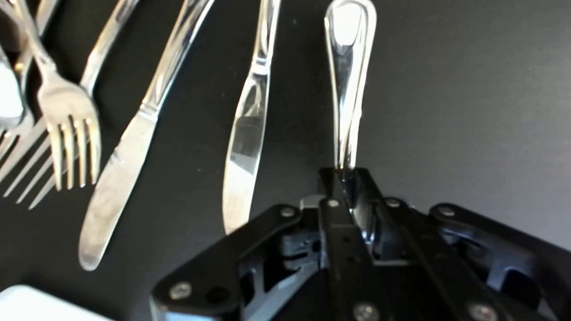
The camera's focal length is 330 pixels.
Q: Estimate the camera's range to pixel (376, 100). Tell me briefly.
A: The depth of pixel (376, 100) is 186 mm.
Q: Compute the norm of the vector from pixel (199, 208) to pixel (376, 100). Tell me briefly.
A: The Euclidean distance from pixel (199, 208) to pixel (376, 100) measures 124 mm.
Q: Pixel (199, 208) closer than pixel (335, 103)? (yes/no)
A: no
